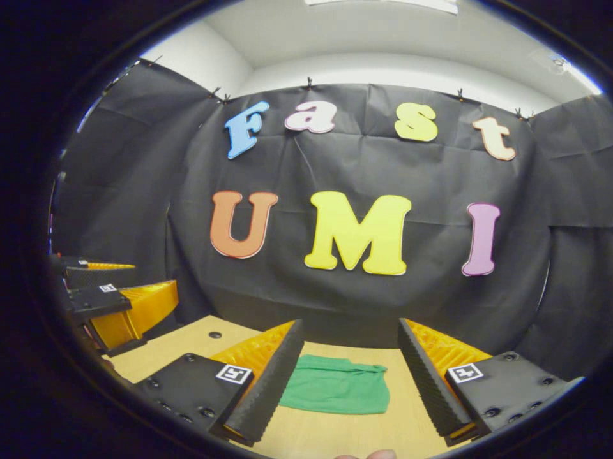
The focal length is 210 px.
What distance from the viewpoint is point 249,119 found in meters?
0.901

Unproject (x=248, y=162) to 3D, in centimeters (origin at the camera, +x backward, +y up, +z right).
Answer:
(-83.8, 33.2, -26.9)

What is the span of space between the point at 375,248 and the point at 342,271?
5.66 inches

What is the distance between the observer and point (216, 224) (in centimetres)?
81.5

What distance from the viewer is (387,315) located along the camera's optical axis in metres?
0.626

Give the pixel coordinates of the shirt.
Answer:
[334, 394]

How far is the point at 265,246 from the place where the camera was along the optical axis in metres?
0.763

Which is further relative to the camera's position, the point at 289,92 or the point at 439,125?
the point at 289,92

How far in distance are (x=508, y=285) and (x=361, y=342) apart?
672mm

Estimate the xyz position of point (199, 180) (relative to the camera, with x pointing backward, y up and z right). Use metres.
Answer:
(-0.870, 0.266, -0.529)

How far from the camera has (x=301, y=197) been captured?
76.1 centimetres

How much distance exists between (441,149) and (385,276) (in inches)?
25.70

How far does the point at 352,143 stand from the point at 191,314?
3.771 ft

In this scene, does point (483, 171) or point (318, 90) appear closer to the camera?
point (483, 171)

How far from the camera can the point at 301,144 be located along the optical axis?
2.589ft

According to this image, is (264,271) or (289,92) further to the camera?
(289,92)

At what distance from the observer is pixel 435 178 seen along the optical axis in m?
0.655

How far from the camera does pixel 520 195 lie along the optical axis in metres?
0.502
